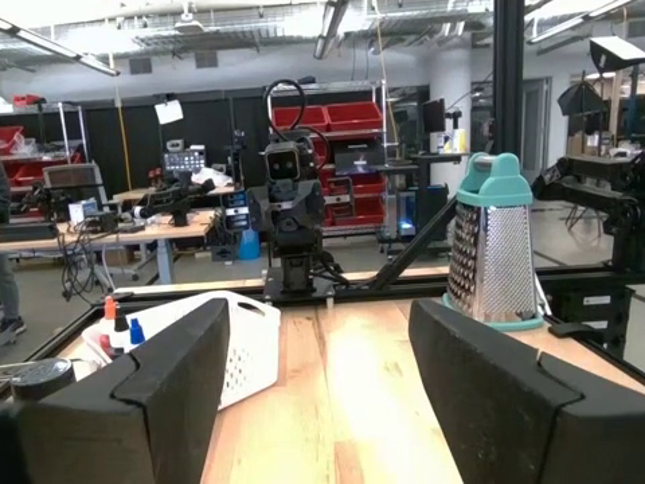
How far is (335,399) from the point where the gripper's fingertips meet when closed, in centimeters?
39.6

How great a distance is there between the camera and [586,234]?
14.085 ft

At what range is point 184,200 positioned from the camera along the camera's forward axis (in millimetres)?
2141

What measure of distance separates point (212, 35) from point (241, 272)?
2.75 meters

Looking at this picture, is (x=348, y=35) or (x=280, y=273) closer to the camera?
(x=280, y=273)

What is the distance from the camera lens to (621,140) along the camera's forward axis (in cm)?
427.2

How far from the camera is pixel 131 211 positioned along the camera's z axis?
2.16 m

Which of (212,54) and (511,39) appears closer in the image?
(511,39)

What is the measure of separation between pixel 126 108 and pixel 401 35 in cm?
307.0

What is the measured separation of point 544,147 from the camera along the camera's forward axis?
4.91 metres

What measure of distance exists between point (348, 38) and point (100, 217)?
3.90 metres

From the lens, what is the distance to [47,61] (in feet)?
15.02

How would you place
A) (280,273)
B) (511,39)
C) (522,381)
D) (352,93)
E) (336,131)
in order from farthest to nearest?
(352,93), (336,131), (280,273), (511,39), (522,381)

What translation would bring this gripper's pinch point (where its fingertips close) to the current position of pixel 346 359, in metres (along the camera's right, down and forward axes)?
(0.029, 0.132, 0.456)

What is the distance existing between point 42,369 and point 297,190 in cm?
36.6

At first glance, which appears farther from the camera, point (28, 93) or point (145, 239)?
point (28, 93)

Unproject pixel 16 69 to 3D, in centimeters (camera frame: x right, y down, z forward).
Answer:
(-346.9, -196.3, 461.5)

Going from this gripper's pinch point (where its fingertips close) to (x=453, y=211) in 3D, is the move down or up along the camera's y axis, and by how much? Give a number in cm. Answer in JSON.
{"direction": "up", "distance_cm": 7.0}

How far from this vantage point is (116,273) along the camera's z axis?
370.9 cm

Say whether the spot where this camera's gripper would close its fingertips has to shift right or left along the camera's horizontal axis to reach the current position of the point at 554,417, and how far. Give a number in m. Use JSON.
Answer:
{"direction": "right", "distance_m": 0.031}

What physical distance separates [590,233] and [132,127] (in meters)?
4.69

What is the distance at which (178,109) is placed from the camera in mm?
4457

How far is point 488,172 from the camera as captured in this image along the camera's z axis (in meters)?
0.65

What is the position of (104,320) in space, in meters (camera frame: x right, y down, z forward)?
(-0.310, 0.112, 0.589)

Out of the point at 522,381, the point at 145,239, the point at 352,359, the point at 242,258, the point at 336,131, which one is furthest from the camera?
the point at 336,131

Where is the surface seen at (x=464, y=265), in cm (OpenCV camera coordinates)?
(21.0, 3.6, 67.4)

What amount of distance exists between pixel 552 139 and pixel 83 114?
4957 millimetres
